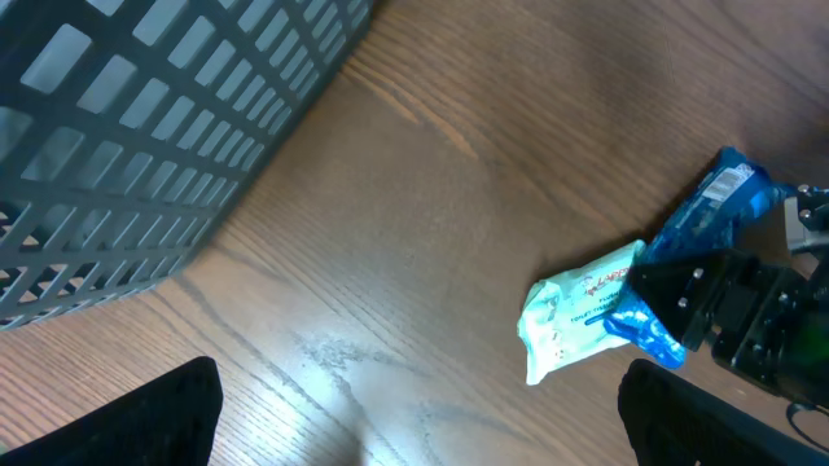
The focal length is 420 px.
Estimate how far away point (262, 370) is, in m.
0.373
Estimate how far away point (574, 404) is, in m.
0.356
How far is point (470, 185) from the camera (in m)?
0.372
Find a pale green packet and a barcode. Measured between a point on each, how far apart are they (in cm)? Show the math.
Pale green packet: pixel (562, 332), depth ~ 32.6 cm
Barcode: pixel (729, 180), depth ~ 32.7 cm
Offset across the image ~ 17.8 cm
Depth offset = 32.7 - 32.6 = 0.1 cm
Straight-line distance = sqrt(offset across the image**2 + depth offset**2) = sqrt(17.8**2 + 0.1**2) = 17.8 cm
